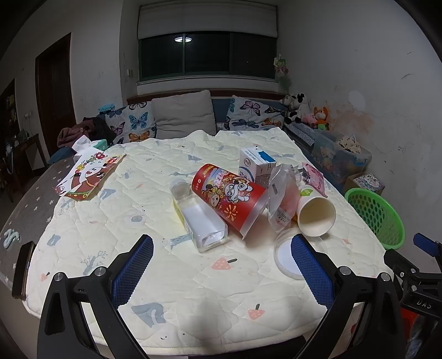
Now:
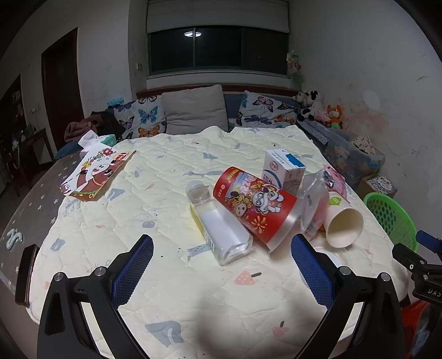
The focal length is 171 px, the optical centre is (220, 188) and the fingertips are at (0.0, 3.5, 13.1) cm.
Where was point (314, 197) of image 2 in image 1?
[279, 186]
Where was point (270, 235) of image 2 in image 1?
[241, 222]
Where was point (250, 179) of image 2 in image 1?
[223, 173]
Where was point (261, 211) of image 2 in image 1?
[232, 200]
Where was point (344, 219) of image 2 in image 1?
[316, 208]
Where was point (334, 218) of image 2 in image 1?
[304, 207]
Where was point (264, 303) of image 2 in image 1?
[240, 286]
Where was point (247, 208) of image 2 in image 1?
[220, 198]
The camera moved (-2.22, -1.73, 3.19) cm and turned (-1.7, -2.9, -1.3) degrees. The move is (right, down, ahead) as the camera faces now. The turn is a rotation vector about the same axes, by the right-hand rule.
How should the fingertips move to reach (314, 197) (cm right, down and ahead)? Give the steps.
In image 1: (279, 186)
Lens distortion: too large to triangulate
Depth by eye ≈ 18.0 cm
Right of the camera ≈ 11.1 cm
Down from the camera ≈ 1.1 cm
From the fingertips = (right, down, depth) − fingertips = (11.1, 1.1, 18.0) − (0.0, 3.5, 13.1) = (11.1, -2.4, 4.9) cm
Between the fingers? no
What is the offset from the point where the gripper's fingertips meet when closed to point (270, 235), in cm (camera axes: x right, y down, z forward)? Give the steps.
In image 1: (241, 222)
Lens distortion: too large to triangulate
Depth by eye ≈ 19.7 cm
Right of the camera ≈ 6.1 cm
Down from the camera ≈ 5.8 cm
From the fingertips = (right, down, depth) − fingertips = (6.1, 5.8, 19.7) − (0.0, 3.5, 13.1) = (6.1, 2.3, 6.6) cm
Between the fingers? no
